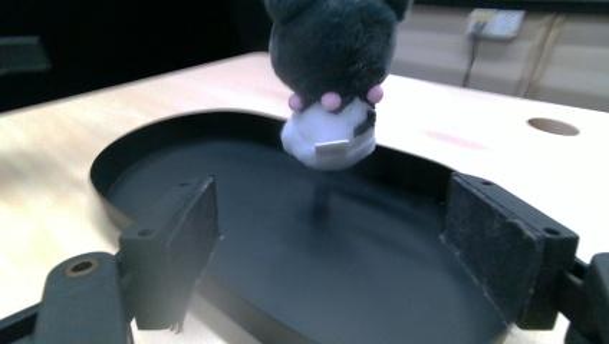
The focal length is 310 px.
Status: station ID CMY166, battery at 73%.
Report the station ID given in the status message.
The station ID is CMY166.

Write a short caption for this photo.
A dark plush toy with a white part and pink dots hangs over a black tray on a pale table, seen from between gripper fingers.

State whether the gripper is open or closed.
It's open.

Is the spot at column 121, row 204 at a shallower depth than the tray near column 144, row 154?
yep

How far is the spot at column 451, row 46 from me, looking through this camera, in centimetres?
131.8 cm

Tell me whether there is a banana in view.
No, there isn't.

